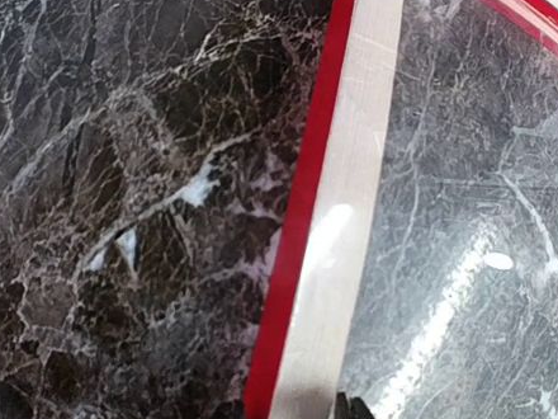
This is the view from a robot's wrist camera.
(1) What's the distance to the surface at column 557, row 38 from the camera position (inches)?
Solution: Somewhere near 6.7 in.
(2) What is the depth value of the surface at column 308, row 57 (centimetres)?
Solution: Depth: 12.7 cm.
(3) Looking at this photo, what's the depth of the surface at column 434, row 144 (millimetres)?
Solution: Close to 140 mm.
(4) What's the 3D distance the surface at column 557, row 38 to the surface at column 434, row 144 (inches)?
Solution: It comes to 4.3 in.
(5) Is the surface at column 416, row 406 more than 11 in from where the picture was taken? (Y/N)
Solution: N
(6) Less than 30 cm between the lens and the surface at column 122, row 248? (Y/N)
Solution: Y
